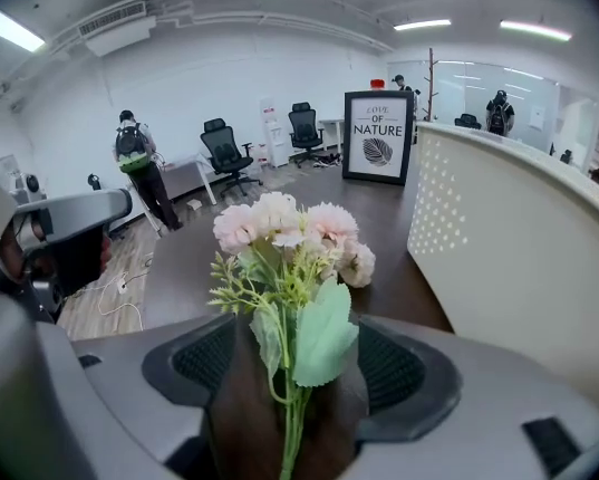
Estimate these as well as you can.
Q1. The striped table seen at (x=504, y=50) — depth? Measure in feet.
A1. This photo doesn't show any striped table.

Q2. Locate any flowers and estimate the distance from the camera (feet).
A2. (x=288, y=233), 0.4 ft

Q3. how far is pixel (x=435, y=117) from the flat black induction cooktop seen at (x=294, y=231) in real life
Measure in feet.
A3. I can't tell, because I don't see any flat black induction cooktop.

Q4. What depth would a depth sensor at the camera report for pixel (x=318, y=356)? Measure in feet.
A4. roughly 0.3 ft

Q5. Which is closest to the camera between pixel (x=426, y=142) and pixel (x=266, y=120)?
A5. pixel (x=426, y=142)

